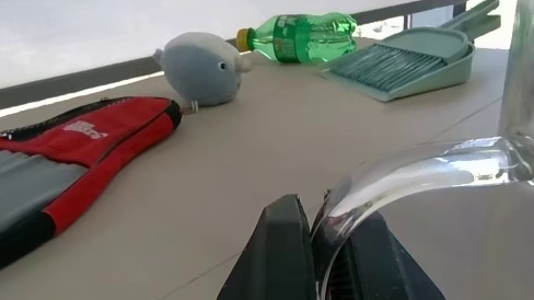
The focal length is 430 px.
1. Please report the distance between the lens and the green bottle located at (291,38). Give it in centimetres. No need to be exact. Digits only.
55
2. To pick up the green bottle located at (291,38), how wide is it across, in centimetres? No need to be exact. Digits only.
6
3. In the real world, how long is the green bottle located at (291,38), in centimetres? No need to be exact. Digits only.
16
